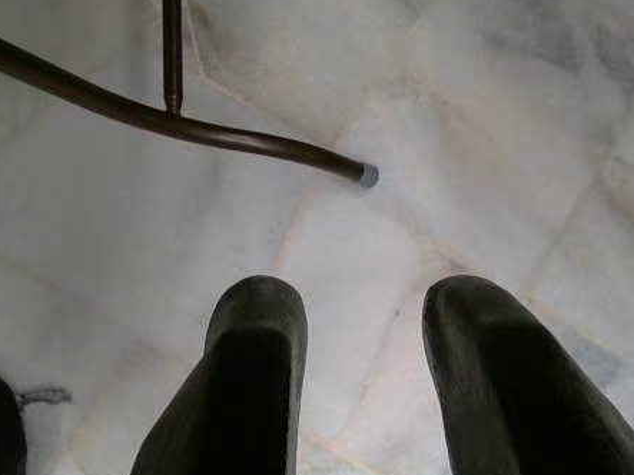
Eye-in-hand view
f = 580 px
<question>Is it the case that the spot at pixel (10, 53) lies farther from the camera than the spot at pixel (534, 291)? Yes or no?</question>
<answer>no</answer>
<question>Which of these two is further from the camera: the spot at pixel (527, 218), the spot at pixel (460, 444)?</question>
<answer>the spot at pixel (527, 218)</answer>
<question>Is the separation between the tiled floor seen at (541, 98) and the camera under 0.4 meters? Yes or no?</question>
<answer>no</answer>
<question>Looking at this photo, what's the depth of the spot at pixel (266, 170)? Report lengths in metres.</question>
<answer>0.666 meters</answer>
<question>Work out how far the spot at pixel (534, 291) is from the spot at pixel (527, 218). Report lengths in metres.</question>
<answer>0.084 meters</answer>
<question>What's the spatial distance between the spot at pixel (10, 53) and the tiled floor seen at (541, 98)? Report lengths in metres.</question>
<answer>0.557 meters</answer>
<question>What is the distance between the camera and the spot at pixel (36, 459)? Report lengths in metres.</question>
<answer>0.622 meters</answer>
